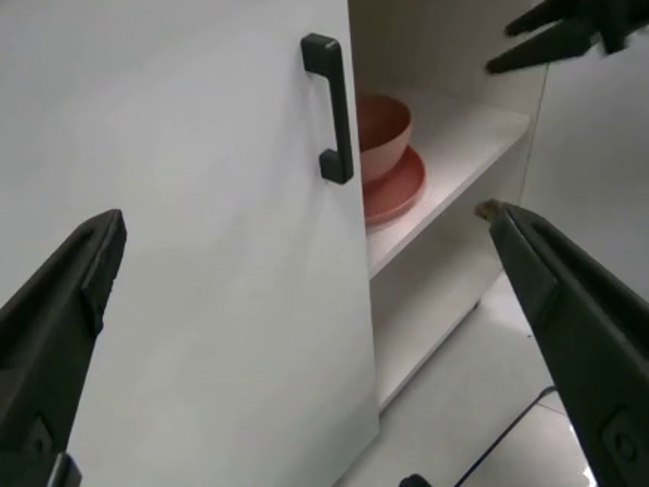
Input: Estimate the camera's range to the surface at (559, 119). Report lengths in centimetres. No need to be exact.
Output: 65 cm
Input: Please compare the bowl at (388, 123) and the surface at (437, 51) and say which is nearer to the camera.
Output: the bowl at (388, 123)
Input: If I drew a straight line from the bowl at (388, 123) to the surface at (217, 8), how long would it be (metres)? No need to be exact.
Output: 0.39 m
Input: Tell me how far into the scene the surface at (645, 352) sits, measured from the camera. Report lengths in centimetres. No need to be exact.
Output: 9 cm
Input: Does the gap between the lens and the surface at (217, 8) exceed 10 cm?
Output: yes
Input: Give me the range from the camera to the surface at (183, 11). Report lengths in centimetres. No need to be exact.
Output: 22 cm
